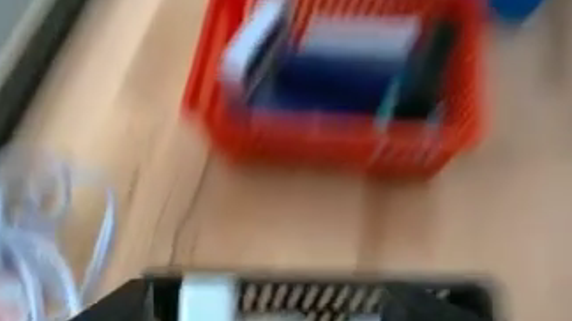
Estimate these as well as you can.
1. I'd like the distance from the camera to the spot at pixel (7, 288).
30.3 cm or so.
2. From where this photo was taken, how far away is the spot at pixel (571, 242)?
Roughly 35.3 cm.
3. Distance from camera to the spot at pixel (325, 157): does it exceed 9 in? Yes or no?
yes
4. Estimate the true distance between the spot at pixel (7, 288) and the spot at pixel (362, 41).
They're about 26.9 cm apart.
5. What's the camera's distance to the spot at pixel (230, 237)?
Approximately 35.5 cm.
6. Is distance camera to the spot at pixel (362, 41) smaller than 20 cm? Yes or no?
no
